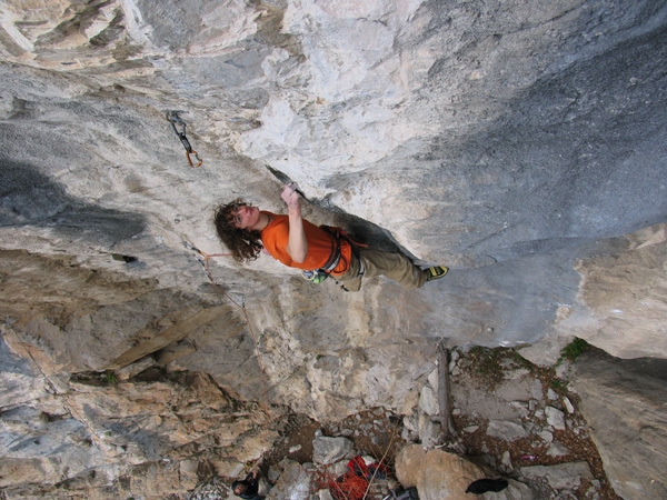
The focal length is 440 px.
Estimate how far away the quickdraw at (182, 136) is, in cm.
243.9
